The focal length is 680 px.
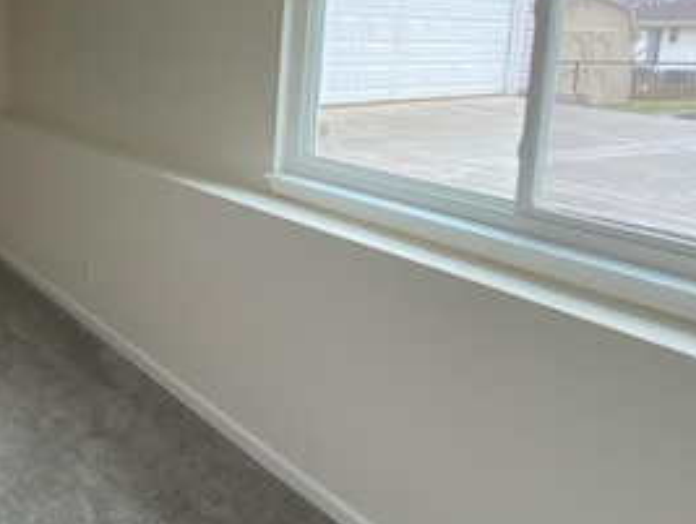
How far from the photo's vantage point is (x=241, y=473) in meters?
2.49

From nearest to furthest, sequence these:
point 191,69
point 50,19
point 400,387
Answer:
1. point 400,387
2. point 191,69
3. point 50,19

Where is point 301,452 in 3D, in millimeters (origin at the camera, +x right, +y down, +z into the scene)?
(-192, 608, 2439)

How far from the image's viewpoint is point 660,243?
1898 mm

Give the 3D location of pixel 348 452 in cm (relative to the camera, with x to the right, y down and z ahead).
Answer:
(-4, 56, 231)

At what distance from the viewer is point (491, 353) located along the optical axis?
1936mm

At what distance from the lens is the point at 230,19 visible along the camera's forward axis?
8.17 ft

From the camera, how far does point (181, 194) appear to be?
103 inches

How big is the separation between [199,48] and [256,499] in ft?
5.47

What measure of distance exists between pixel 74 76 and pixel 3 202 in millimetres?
1025

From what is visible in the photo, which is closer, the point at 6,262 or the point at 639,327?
the point at 639,327

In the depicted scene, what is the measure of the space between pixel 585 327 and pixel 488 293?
0.22 metres

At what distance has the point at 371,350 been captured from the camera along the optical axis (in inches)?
85.8

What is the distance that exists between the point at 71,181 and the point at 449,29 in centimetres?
199

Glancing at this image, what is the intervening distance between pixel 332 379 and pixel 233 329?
462 millimetres

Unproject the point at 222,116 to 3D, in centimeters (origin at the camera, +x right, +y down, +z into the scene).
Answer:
(-50, -58, 263)

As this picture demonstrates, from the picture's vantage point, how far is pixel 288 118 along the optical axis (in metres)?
2.47

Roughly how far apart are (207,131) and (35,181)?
141cm

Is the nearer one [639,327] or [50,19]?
[639,327]

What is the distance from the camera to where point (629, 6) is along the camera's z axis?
6.09 feet

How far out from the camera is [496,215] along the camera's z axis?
84.5 inches

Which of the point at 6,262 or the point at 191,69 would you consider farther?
the point at 6,262

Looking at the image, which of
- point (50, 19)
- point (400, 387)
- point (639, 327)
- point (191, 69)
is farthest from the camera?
point (50, 19)
